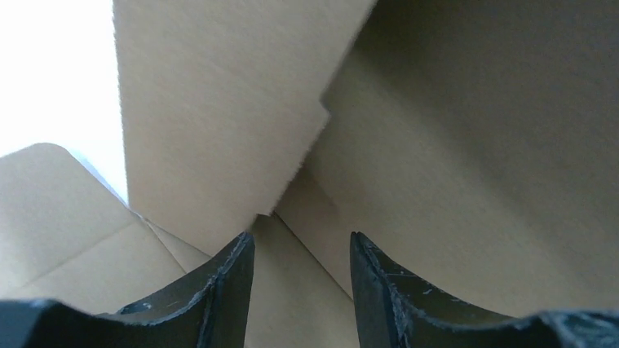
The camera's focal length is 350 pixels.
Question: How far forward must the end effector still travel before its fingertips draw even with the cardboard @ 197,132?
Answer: about 0.012m

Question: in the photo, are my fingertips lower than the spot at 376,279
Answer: no

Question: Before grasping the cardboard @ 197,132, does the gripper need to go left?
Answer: yes

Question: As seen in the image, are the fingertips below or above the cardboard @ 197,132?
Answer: below

